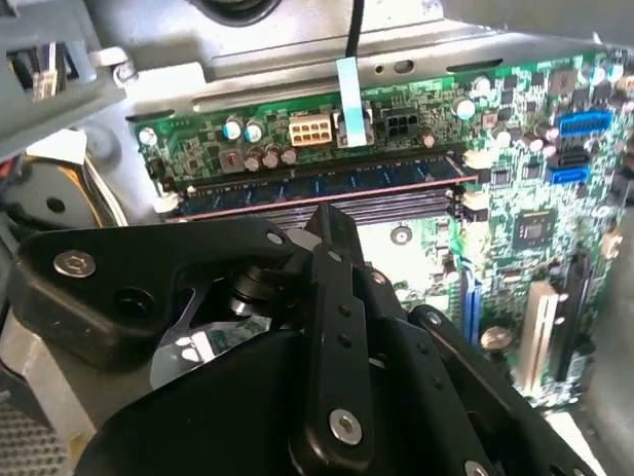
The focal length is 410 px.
What's the range from the camera to point (313, 27)? Reply in plain English.
Answer: Estimated at 18.3cm.
How far off is point (632, 233) from whoever took this picture? Reply in plain English.
Answer: Point (632, 233) sits about 21.2cm away.
Measure how much further back point (575, 70) is relative to point (293, 265). Reply in plain English.
Answer: Estimated 6.4cm.
As seen in the photo, which lies farther from the camera: point (384, 148) or point (29, 280)? Reply in plain English.
Answer: It would be point (384, 148).
